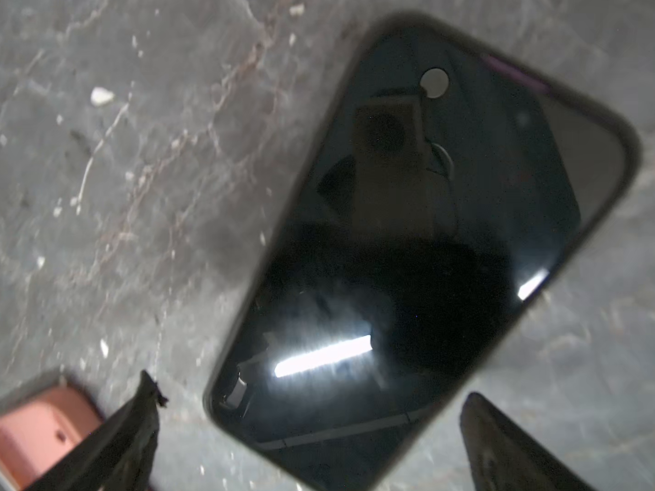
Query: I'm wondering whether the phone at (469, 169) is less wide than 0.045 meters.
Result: no
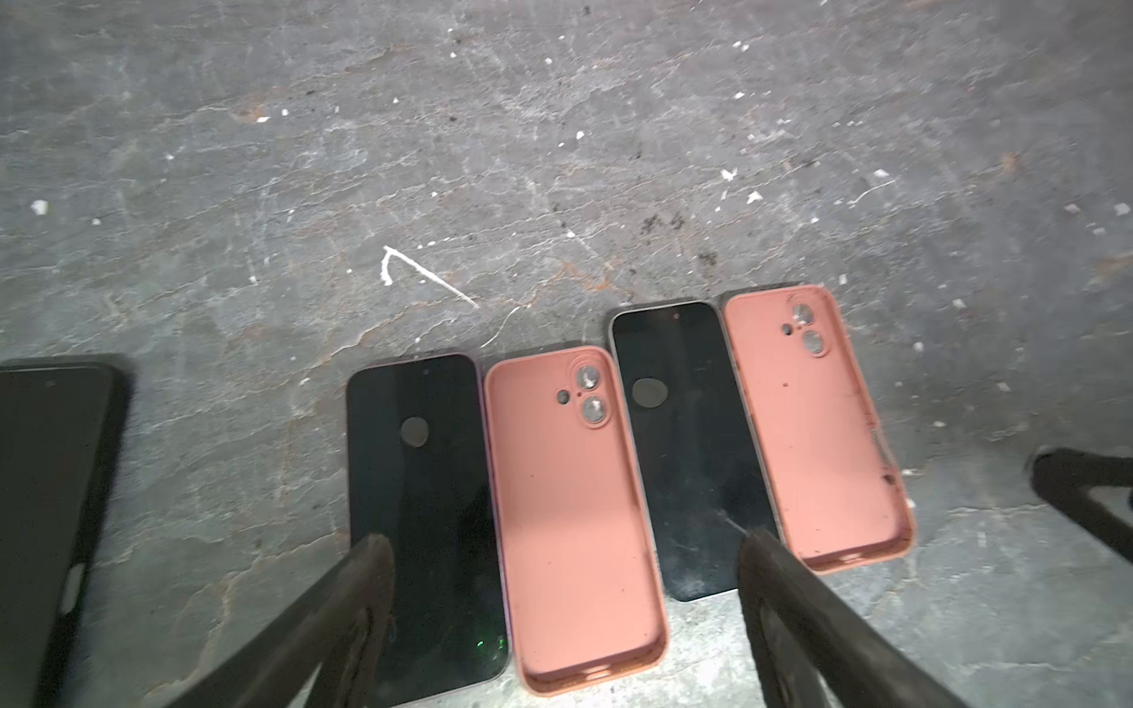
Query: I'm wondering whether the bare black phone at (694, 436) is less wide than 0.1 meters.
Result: yes
